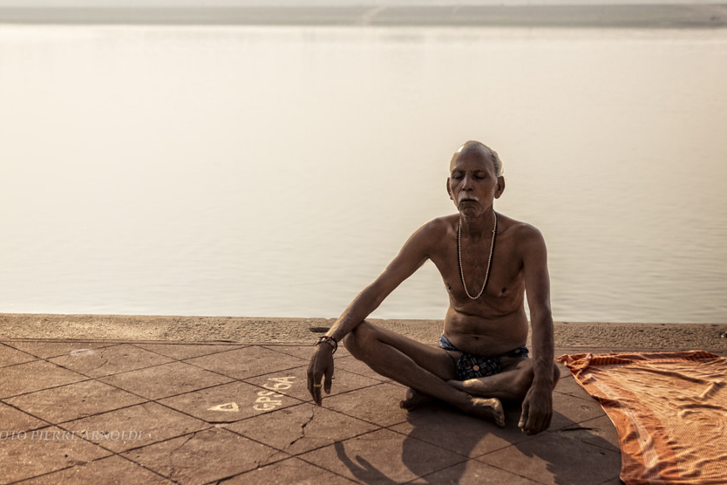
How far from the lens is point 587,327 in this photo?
20.3ft

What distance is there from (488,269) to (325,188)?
33.6 ft

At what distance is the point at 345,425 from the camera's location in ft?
14.7

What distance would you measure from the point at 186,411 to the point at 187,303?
4.37 metres

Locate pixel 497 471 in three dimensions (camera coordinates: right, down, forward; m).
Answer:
(0.54, 0.92, 3.97)

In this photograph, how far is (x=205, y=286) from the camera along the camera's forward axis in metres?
9.56

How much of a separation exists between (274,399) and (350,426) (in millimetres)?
504

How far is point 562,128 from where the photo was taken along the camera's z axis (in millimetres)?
23151

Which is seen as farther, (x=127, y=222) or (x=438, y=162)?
(x=438, y=162)

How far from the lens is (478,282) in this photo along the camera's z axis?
4.83 meters

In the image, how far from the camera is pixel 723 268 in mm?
10081

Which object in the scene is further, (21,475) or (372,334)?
(372,334)

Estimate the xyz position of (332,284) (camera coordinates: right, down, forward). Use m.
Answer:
(-0.30, 0.40, 9.50)

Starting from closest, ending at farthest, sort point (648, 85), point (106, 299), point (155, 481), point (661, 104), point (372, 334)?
1. point (155, 481)
2. point (372, 334)
3. point (106, 299)
4. point (661, 104)
5. point (648, 85)

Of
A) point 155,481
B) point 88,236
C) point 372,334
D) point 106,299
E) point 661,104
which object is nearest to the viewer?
point 155,481

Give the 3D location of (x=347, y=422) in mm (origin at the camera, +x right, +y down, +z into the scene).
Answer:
(-73, 819, 4518)

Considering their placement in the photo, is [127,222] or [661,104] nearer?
[127,222]

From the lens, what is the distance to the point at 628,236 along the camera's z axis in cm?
1157

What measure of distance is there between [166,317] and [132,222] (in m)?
6.71

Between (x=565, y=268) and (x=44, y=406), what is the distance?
6512mm

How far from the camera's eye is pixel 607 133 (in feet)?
72.5

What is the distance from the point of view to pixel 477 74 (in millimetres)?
38906

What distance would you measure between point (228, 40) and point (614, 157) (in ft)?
182
